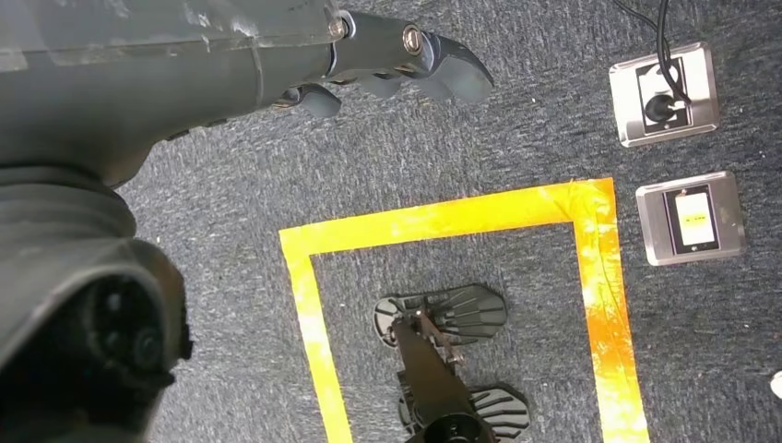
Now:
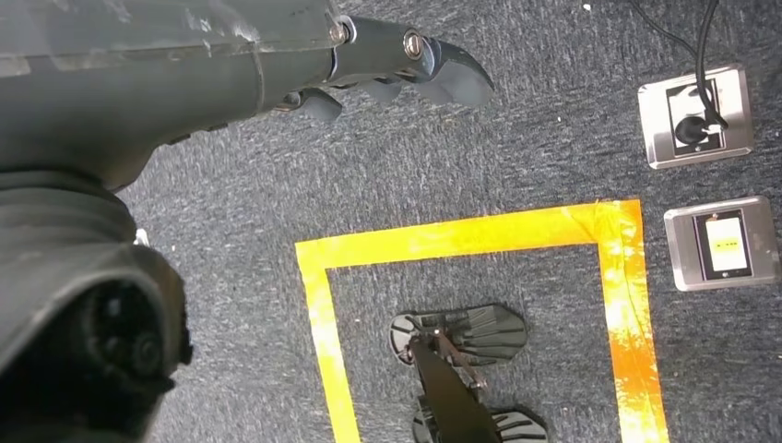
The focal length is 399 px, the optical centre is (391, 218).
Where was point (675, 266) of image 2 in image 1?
[647, 241]
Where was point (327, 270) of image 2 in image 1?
[311, 257]
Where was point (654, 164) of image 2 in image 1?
[625, 143]
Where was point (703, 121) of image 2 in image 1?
[670, 98]
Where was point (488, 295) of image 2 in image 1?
[468, 276]
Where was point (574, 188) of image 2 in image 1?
[549, 168]
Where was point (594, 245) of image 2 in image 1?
[570, 224]
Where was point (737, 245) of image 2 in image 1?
[705, 219]
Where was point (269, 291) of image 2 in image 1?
[255, 279]
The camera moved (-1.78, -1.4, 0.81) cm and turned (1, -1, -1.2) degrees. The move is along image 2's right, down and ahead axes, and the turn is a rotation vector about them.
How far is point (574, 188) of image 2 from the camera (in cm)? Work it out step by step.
Match in image 1: (549, 168)
Lens distortion: small
Corrected for the turn = (549, 168) rotated by (-1, 1, 1.2) degrees = (558, 178)
Disparity in x = 558 − 574 = -16 px
Pixels from centre = 558 − 391 = 167 px
Depth = (focal length × move right − pixels from centre × move ahead) / disparity = (399 × (-1.78) − 167 × 0.81) / (-16) = (-710.22 − 135.27) / (-16) = -845.49 / (-16) = 52.8 cm
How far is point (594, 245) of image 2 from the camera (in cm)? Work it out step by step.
Match in image 1: (570, 224)
Lens distortion: small
Corrected for the turn = (570, 224) rotated by (-1, 1, 1.2) degrees = (578, 235)
Disparity in x = 578 − 594 = -16 px
Pixels from centre = 578 − 391 = 187 px
Depth = (focal length × move right − pixels from centre × move ahead) / disparity = (399 × (-1.78) − 187 × 0.81) / (-16) = (-710.22 − 151.47) / (-16) = -861.69 / (-16) = 53.9 cm
